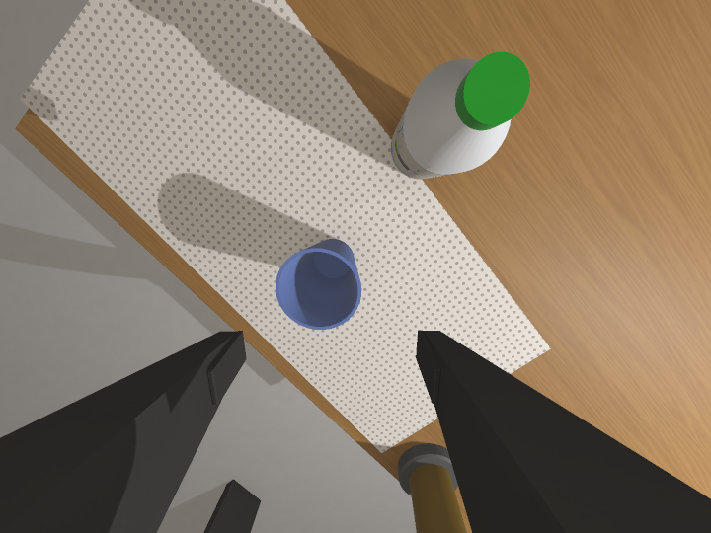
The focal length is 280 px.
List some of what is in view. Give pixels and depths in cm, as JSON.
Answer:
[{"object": "cup", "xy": [320, 285], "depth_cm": 32.0}, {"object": "bottle", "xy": [476, 107], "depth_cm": 13.1}]

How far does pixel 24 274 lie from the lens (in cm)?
130.3

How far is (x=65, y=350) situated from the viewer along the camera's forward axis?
1407 millimetres

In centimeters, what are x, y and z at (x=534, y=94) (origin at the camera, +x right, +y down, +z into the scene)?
(18.5, -17.8, 28.7)

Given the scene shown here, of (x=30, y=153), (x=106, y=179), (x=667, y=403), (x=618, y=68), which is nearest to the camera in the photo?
(x=618, y=68)

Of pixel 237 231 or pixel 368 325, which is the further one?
pixel 368 325

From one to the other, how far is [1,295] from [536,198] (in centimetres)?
216.9

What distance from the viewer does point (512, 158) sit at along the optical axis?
0.999 ft

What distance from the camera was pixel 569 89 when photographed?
0.285m

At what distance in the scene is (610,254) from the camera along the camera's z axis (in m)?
0.328

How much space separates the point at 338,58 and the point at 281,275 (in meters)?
0.230

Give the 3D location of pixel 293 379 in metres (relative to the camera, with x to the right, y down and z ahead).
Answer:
(-0.087, 0.159, 0.392)

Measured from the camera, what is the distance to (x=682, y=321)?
347 mm

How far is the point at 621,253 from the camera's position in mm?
327

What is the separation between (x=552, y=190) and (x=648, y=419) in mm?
360

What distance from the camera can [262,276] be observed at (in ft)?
1.157

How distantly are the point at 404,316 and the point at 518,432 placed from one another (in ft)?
0.994

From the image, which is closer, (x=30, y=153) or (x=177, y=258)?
(x=177, y=258)
